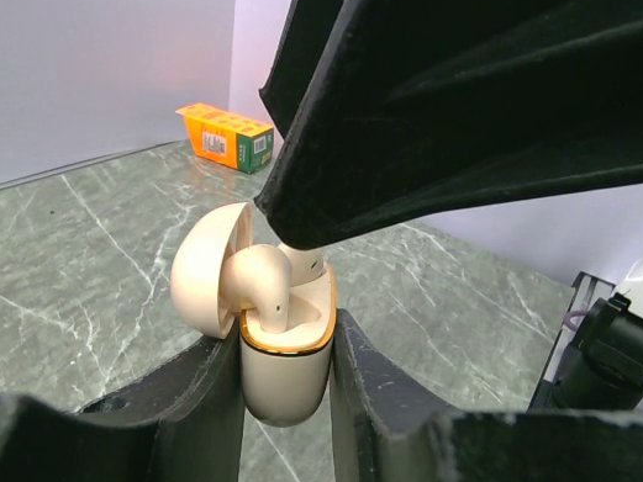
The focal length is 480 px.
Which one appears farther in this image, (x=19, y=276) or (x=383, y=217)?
(x=19, y=276)

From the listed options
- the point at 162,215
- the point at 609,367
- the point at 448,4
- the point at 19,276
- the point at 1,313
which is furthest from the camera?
the point at 162,215

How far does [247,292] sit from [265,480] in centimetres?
31.3

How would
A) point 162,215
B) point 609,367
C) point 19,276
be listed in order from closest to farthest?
point 609,367 < point 19,276 < point 162,215

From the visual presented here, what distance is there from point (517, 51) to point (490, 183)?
23mm

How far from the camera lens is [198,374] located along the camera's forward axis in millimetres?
90

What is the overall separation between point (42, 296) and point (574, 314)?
2.071 feet

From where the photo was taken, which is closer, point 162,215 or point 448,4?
point 448,4

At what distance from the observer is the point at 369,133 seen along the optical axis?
79 millimetres

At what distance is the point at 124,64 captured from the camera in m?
0.771

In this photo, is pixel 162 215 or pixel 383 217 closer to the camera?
pixel 383 217

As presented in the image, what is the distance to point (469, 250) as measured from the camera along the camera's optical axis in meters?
0.726

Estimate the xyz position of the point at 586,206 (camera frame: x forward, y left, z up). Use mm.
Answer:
(684, -373, 48)

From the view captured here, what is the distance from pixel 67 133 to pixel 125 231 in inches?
9.37

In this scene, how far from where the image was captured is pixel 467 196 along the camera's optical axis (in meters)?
0.085

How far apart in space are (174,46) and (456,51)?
0.865 meters

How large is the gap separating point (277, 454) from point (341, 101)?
14.67 inches

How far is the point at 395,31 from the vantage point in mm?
68

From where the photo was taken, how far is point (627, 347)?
390 millimetres

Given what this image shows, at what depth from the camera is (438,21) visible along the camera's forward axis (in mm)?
67

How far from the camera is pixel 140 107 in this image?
830 millimetres

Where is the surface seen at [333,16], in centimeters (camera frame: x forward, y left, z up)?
(11.8, -0.3, 5.4)

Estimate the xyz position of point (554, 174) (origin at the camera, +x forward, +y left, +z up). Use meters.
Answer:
(0.079, -0.038, 0.011)
